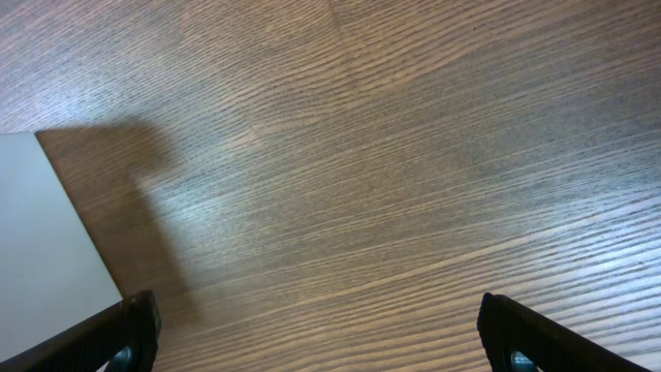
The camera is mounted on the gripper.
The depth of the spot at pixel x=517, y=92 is 7.7 inches.
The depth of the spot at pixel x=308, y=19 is 8.0 inches.
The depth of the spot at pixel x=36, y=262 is 8.7 inches.
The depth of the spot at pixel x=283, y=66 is 8.4 inches.
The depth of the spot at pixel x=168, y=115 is 9.1 inches.
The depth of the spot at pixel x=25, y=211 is 8.9 inches.
